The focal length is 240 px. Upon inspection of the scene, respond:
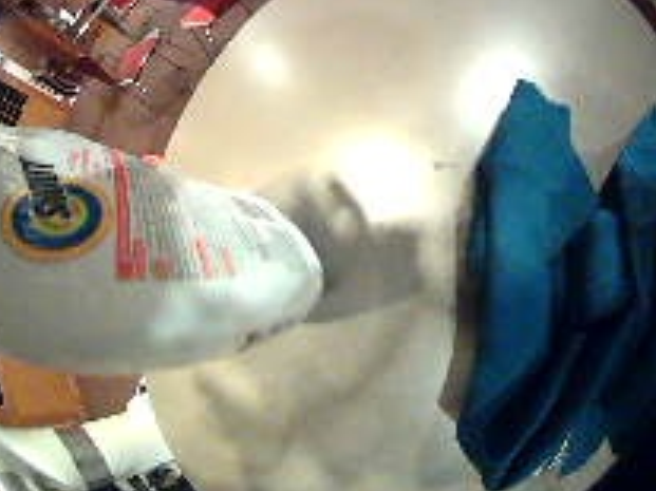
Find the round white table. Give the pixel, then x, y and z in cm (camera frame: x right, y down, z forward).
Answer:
[385, 58], at (5.2, -14.4, 15.2)

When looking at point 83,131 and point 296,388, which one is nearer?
point 296,388

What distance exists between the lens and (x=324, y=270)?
155 mm

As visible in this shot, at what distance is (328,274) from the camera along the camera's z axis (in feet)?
0.507

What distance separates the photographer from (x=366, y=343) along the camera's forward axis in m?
0.146

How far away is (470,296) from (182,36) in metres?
2.737

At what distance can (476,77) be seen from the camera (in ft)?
0.439

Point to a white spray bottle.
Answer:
(83, 264)

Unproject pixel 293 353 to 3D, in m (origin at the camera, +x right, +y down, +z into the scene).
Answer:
(-0.021, 0.073, 0.156)

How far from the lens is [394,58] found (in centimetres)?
15.0

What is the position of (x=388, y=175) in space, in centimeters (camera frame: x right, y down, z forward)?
(4.0, -4.3, 14.9)

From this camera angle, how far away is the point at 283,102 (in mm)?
172

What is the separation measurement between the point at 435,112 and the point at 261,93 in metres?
0.149

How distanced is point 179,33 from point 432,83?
2763 millimetres

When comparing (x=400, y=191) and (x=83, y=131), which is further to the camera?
(x=83, y=131)

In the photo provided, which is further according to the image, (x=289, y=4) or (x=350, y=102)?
(x=289, y=4)

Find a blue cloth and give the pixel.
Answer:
(575, 296)

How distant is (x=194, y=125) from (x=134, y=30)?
380.9 cm

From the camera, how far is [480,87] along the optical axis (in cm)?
13.4

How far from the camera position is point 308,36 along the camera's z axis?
0.562 feet
